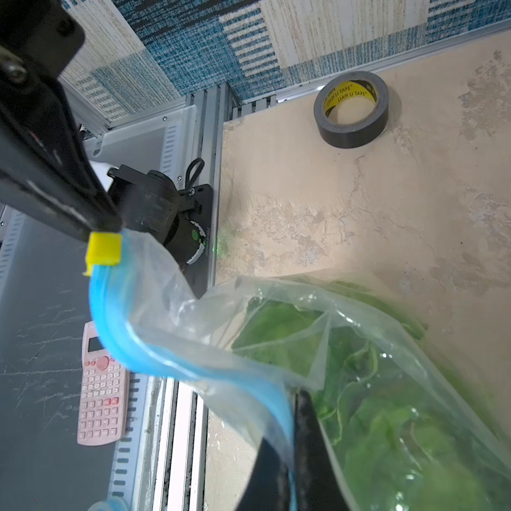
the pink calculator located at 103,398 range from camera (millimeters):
390
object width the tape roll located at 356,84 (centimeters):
10
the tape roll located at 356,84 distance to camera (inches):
17
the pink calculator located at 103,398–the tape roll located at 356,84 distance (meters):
0.55
